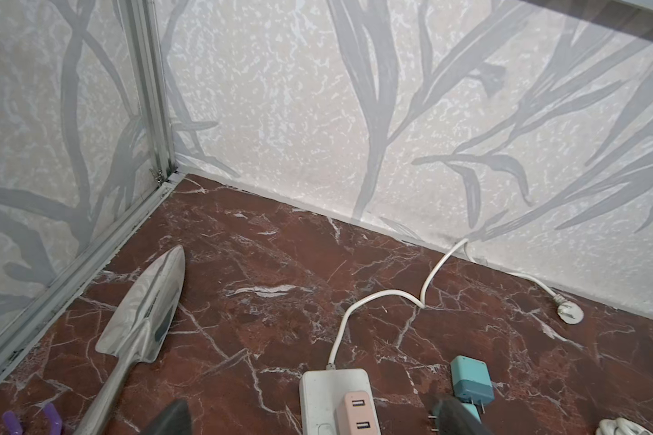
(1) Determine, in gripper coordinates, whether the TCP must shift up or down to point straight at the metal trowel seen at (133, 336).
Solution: Down.
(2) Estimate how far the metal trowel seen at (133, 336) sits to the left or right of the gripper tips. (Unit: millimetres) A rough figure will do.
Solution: Left by 208 mm.
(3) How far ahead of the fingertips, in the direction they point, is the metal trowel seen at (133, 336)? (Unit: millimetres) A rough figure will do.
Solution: 205 mm.
